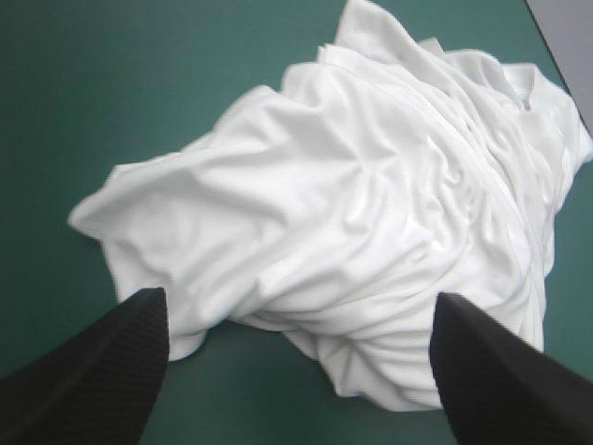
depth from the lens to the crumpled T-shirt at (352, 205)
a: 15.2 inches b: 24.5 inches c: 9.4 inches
c
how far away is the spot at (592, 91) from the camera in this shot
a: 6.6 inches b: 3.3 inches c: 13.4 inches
c
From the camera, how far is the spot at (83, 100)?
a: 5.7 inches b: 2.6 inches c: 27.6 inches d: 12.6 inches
d
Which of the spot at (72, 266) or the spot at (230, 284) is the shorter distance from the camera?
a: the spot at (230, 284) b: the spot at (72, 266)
a
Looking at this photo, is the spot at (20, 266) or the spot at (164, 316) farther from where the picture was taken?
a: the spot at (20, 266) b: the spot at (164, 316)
a
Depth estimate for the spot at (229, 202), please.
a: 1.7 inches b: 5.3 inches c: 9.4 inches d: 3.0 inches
c
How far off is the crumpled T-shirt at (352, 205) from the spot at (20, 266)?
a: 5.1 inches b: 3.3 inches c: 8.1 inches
c
